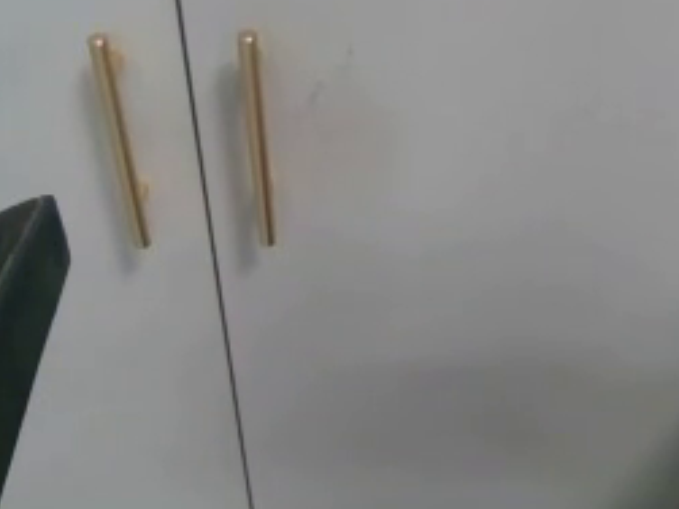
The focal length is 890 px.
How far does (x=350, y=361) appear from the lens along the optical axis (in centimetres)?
68.2

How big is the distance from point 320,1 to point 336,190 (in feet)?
0.43

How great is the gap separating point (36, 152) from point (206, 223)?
0.12 meters

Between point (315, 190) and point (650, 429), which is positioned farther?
point (650, 429)

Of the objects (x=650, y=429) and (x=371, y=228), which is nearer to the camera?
(x=371, y=228)

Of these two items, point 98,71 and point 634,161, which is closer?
point 98,71

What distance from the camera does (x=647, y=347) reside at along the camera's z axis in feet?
2.26

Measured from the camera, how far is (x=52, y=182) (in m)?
0.55

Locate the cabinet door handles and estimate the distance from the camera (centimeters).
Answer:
(255,139), 50.1 centimeters

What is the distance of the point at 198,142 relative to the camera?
1.768 ft

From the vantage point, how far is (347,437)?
29.42 inches

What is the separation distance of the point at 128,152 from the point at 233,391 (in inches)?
10.15

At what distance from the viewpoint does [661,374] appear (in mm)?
713

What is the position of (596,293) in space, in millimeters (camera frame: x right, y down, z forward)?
(187, 29, 647)

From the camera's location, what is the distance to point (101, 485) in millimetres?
776

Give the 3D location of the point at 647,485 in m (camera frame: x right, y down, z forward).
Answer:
(0.285, 0.214, 0.817)

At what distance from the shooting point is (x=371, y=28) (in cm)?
49.3

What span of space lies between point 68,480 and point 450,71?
49.5 cm
